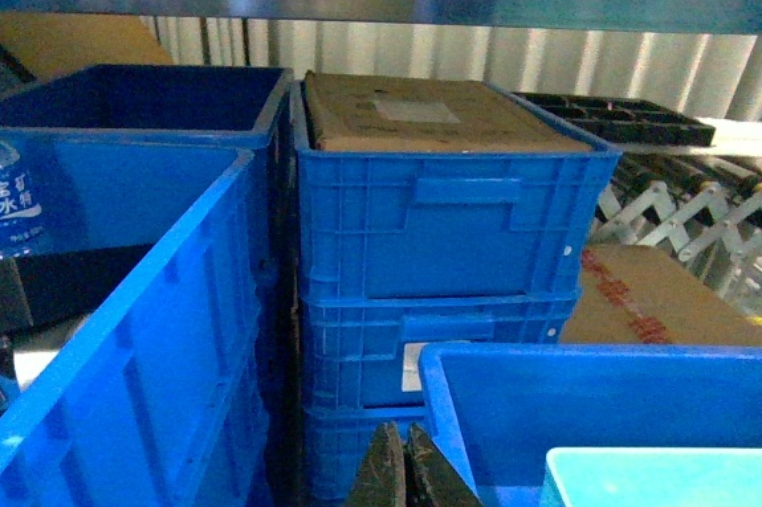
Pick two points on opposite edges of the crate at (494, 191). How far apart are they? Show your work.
Actual size ≈ 31.0 cm
Edges: (300, 191), (600, 191)
Apparent size = 600 - 300 = 300 px
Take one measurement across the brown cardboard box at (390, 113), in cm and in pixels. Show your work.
Actual size ≈ 29.0 cm
Edges: (309, 111), (538, 119)
Apparent size = √((538 - 309)² + (119 - 111)²) = 229 px
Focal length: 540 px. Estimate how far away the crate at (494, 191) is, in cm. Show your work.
Depth = focal length · actual size / apparent size = 540 · 31.0 / 300 = 55.8 cm
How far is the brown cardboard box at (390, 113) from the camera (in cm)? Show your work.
Depth = focal length · actual size / apparent size = 540 · 29.0 / 229 = 68.4 cm
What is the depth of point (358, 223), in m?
0.540
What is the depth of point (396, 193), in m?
0.525
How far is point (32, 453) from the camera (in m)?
0.188
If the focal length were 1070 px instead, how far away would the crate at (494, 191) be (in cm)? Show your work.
Depth = focal length · actual size / apparent size = 1070 · 31.0 / 300 = 110.6 cm
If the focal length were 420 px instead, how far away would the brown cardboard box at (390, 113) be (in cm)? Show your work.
Depth = focal length · actual size / apparent size = 420 · 29.0 / 229 = 53.2 cm
